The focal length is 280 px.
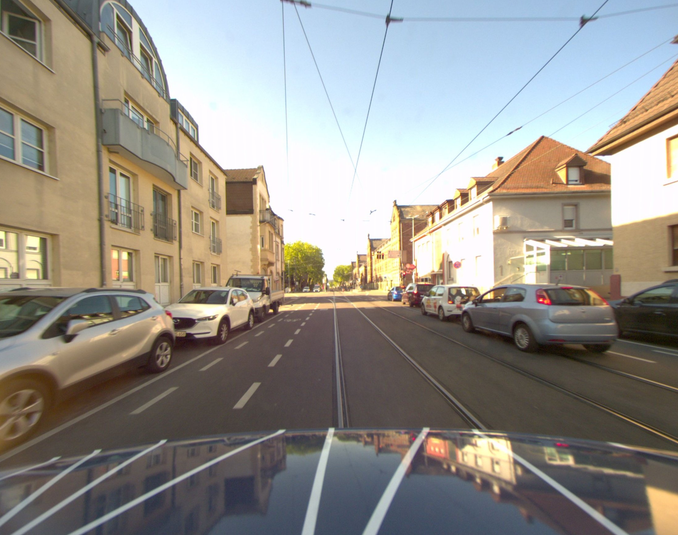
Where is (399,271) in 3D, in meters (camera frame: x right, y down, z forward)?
(13.71, 1.01, 64.33)

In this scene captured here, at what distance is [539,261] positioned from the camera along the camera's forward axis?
791 inches

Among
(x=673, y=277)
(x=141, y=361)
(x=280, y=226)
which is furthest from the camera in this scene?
(x=280, y=226)

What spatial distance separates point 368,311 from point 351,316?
225 centimetres

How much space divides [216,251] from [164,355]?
12157mm

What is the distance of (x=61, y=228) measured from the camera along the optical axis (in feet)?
23.5

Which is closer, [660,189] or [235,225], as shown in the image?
[660,189]

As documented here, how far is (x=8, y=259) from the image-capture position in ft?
20.2

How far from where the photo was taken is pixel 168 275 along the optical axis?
12050 mm

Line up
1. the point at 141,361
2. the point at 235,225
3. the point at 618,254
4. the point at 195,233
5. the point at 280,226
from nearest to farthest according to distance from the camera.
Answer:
the point at 141,361 → the point at 618,254 → the point at 195,233 → the point at 235,225 → the point at 280,226

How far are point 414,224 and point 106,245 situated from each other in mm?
67168

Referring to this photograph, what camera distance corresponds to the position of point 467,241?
24.0 meters

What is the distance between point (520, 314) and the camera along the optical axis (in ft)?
19.8

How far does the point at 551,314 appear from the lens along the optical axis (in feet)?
18.0

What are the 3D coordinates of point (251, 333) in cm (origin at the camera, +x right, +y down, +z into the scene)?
(-333, 253, 1036)

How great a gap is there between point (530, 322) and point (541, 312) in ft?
0.90

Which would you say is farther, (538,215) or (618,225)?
(538,215)

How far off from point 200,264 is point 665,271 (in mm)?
19261

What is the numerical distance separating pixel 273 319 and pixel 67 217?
914 cm

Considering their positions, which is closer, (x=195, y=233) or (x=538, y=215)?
(x=195, y=233)

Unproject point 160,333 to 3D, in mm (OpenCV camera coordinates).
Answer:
(-3475, 1282, 5258)

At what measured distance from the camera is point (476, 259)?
22.8 metres

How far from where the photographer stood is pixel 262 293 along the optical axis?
1297 cm
